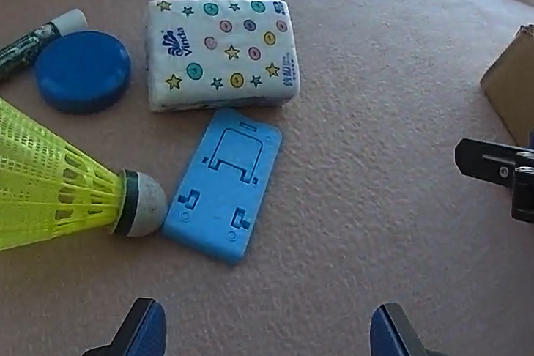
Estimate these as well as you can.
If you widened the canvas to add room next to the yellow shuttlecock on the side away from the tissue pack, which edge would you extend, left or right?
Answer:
left
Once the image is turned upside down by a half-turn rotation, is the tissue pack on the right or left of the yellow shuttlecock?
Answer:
left
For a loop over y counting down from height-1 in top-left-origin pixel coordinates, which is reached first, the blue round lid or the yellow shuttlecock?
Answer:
the yellow shuttlecock
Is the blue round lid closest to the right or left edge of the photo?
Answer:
left
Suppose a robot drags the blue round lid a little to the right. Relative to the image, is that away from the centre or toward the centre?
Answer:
toward the centre
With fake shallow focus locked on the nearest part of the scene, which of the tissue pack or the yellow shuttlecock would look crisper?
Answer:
the yellow shuttlecock
